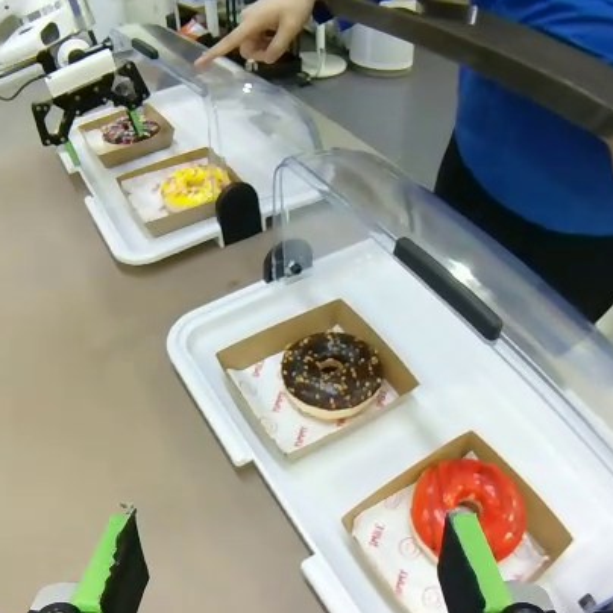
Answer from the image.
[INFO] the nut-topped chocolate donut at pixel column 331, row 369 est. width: 0.09 meters.
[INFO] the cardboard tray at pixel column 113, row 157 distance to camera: 0.76 meters.
